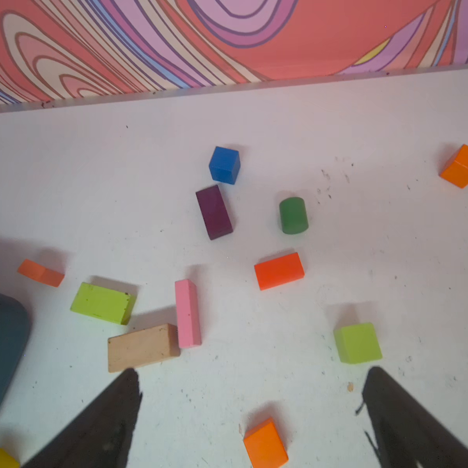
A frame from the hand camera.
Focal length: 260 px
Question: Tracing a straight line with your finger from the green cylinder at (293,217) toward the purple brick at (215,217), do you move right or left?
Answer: Left.

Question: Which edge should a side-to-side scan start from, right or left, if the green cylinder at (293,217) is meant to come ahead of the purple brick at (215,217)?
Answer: Right.

